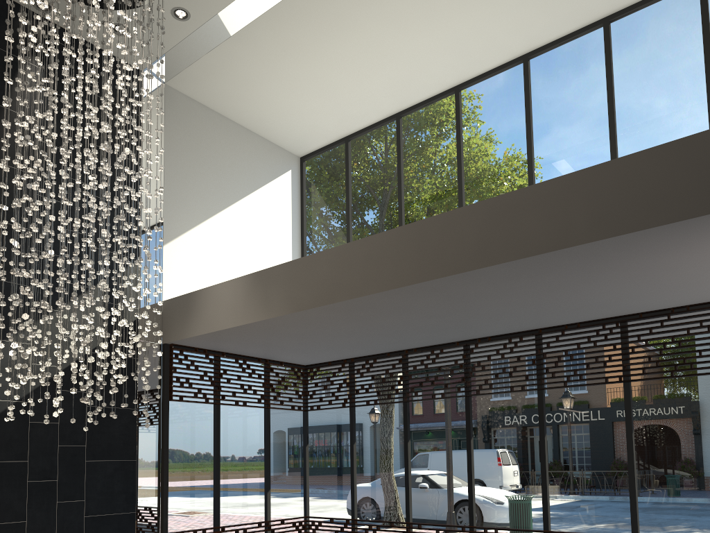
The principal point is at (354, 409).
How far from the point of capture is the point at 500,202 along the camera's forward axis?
4.26 metres

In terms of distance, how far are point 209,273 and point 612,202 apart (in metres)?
5.04

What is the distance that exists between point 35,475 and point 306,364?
3860 millimetres

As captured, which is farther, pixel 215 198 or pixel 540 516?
pixel 215 198

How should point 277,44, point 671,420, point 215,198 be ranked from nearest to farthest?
1. point 671,420
2. point 277,44
3. point 215,198

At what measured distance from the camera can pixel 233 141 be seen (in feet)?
25.9

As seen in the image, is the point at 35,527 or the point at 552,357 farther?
the point at 552,357

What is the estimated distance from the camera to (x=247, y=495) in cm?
766

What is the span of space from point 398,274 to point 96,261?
136 inches

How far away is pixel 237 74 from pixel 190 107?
796 millimetres

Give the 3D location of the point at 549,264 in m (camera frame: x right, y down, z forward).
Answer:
(1.39, -1.04, 4.26)

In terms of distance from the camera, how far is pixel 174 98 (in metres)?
7.20

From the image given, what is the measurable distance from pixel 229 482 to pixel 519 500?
3.49 m

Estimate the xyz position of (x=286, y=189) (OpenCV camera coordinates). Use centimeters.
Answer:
(-98, -319, 862)

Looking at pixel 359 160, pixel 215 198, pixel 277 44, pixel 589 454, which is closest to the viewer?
pixel 589 454

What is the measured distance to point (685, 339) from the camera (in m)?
5.55

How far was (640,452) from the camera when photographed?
575 centimetres

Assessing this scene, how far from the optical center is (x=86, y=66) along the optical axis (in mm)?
6346

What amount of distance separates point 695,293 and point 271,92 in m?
5.36

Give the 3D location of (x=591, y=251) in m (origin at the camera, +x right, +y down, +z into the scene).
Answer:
(1.59, -1.07, 4.02)

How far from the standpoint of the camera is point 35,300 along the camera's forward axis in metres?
5.30

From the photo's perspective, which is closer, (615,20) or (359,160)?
(615,20)

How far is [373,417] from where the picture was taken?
25.6ft
